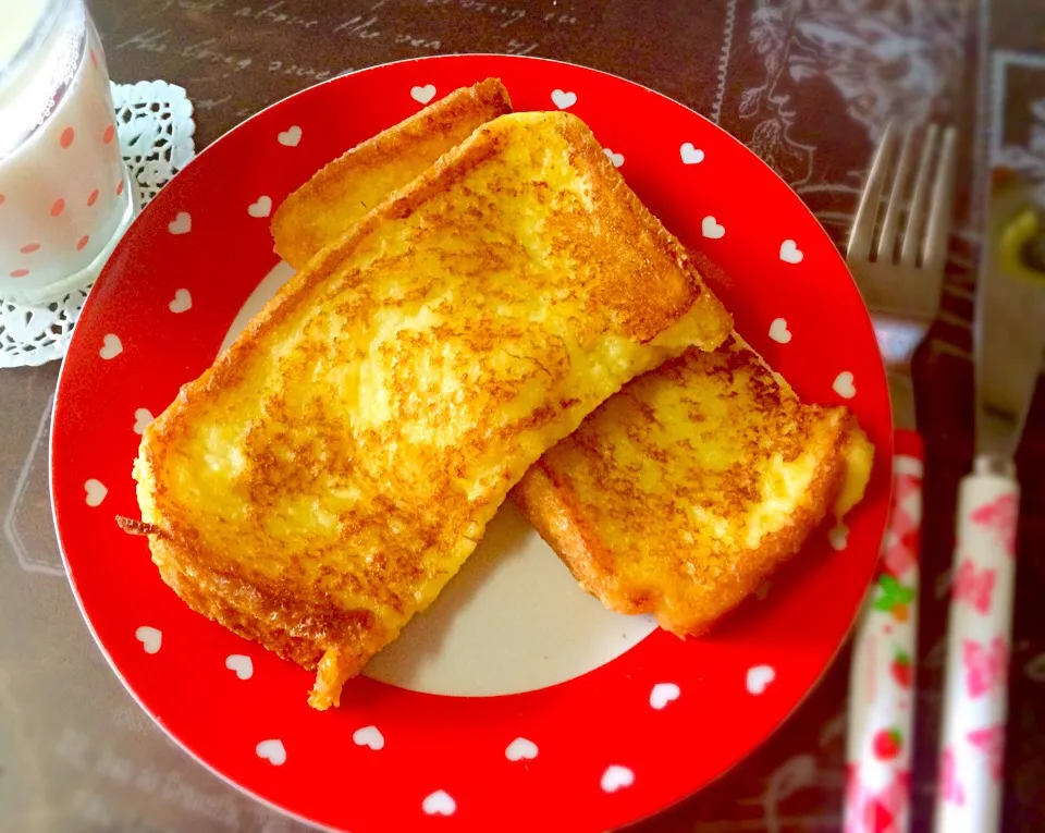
At what distance from the camera does the pink floral handle at pixel [978, 654] appear? -> Approx. 32.7 cm.
I want to know how far the fork tine at pixel [942, 204] is from the camera. -> Approx. 36.9 cm.
How far apart are the fork tine at pixel [942, 204] and the pink floral handle at pixel [978, 654] in real space, point to point? -> Approx. 11.9 cm.
What distance separates the metal fork at pixel [905, 250] from the camera? -> Approx. 37.4 cm.
What depth does the camera see pixel [893, 451] at? -> Approx. 35.7 cm.
Is the gap between the camera and pixel [260, 157] smaller than 20 cm? (Y/N) -> N.
